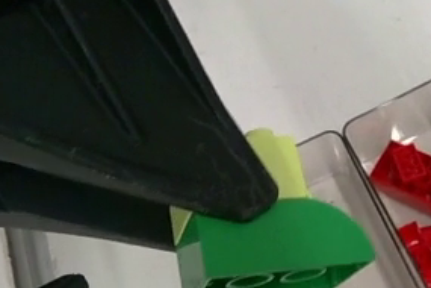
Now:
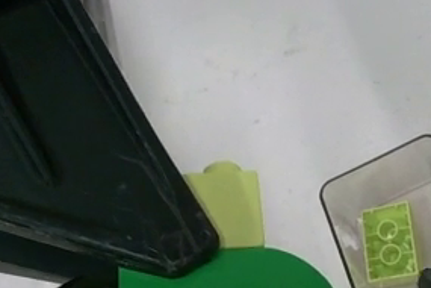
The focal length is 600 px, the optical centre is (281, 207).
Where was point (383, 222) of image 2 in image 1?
hidden
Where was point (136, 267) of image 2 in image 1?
moved
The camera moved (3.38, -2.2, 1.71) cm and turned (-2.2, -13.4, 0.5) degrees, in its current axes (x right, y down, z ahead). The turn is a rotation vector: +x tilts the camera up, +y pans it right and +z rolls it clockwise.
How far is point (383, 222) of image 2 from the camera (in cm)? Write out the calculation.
Match in image 1: hidden, so can't triangulate
Depth ≈ 38.0 cm
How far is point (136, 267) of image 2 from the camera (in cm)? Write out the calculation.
Match in image 1: it moved, so can't triangulate
Depth ≈ 12.5 cm
